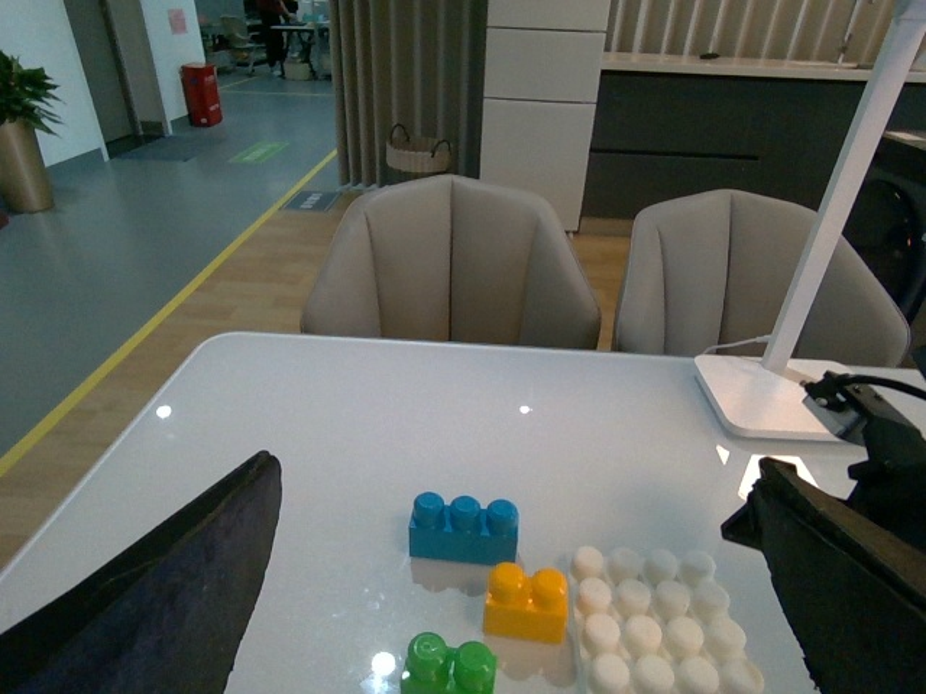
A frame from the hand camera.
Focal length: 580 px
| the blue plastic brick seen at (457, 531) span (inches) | 4 |
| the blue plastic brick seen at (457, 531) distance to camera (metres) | 0.50 |
